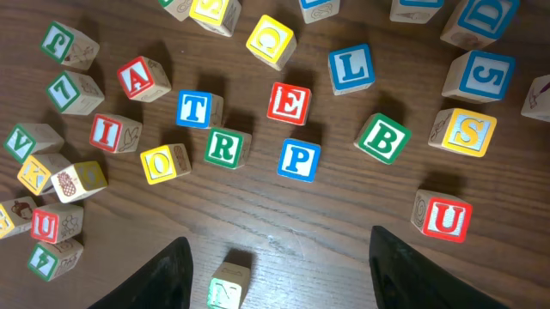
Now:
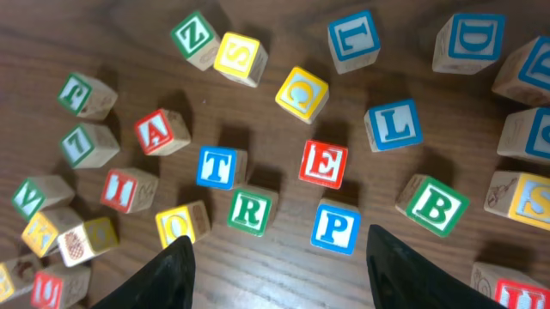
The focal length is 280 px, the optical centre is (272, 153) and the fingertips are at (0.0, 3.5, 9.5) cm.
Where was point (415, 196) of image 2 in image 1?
[367, 130]
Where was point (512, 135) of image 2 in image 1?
[453, 77]
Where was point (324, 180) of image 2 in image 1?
[289, 118]
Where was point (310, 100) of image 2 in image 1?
[277, 46]
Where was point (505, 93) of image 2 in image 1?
[450, 40]
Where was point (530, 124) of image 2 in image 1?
[465, 64]
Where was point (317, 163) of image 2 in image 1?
[283, 102]
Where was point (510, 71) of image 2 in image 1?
[454, 19]
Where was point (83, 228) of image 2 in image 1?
[74, 169]
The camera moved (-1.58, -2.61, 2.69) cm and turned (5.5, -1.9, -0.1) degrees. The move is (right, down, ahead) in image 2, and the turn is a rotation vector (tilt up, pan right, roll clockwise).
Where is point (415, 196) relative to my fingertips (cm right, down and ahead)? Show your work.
Match in image 1: (367, 130)
Lens distortion: small
With the camera's turn undone = (367, 130) rotated by (-5.5, 1.9, 0.1) degrees = (377, 157)
Shift in y = 157 − 196 = -39 px
Pixels from centre = 157 − 153 = 4 px
Depth = (focal length × move down − pixels from centre × move ahead) / shift = (280 × (-2.61) − 4 × 2.69) / (-39) = (-730.8 − 10.76) / (-39) = -741.56 / (-39) = 19.0 cm
Right of the camera = (x − centre x) × depth / focal length = (415 − 272) × 19.0 / 280 = 9.7 cm
Down from the camera = (y − centre y) × depth / focal length = (196 − 153) × 19.0 / 280 = 2.9 cm
From the fingertips = (right, down, depth) − fingertips = (9.7, 2.9, 19.0) − (0.0, 3.5, 9.5) = (9.7, -0.6, 9.5) cm
Would closing now pinch that exact spot? no
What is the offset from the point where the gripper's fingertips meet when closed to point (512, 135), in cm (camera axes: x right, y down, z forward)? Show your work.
Match in image 1: (453, 77)
Lens distortion: small
With the camera's turn undone = (453, 77) rotated by (-5.5, 1.9, 0.1) degrees = (463, 104)
Shift in x = 463 − 512 = -49 px
Pixels from centre = 463 − 272 = 191 px
Depth = (focal length × move right − pixels from centre × move ahead) / shift = (280 × (-1.58) − 191 × 2.69) / (-49) = (-442.4 − 513.79) / (-49) = -956.19 / (-49) = 19.5 cm
Right of the camera ≈ 17.0 cm
Down from the camera ≈ -1.3 cm
From the fingertips = (right, down, depth) − fingertips = (17.0, -1.3, 19.5) − (0.0, 3.5, 9.5) = (17.0, -4.8, 10.0) cm
Would closing now pinch that exact spot? no
